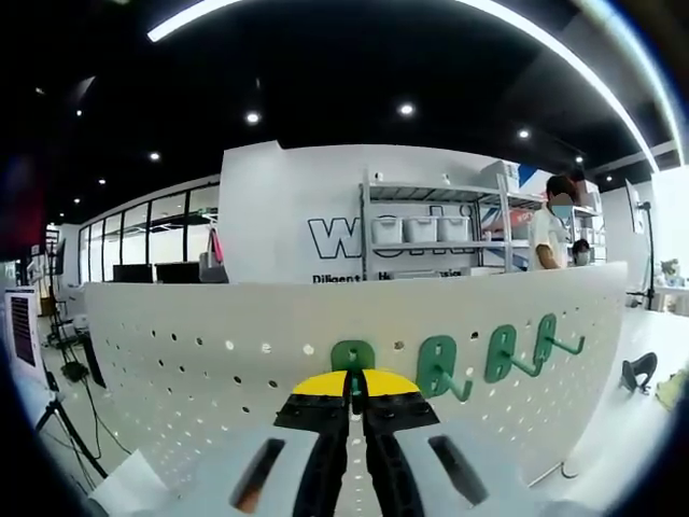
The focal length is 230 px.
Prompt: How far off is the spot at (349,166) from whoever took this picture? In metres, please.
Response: 2.52 metres

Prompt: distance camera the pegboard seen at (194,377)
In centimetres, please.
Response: 12 centimetres

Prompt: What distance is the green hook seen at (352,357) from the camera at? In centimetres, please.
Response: 12 centimetres

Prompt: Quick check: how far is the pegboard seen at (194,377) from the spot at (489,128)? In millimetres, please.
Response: 3382 millimetres

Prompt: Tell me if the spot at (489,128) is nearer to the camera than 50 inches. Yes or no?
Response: No

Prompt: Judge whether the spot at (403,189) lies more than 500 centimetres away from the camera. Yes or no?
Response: No

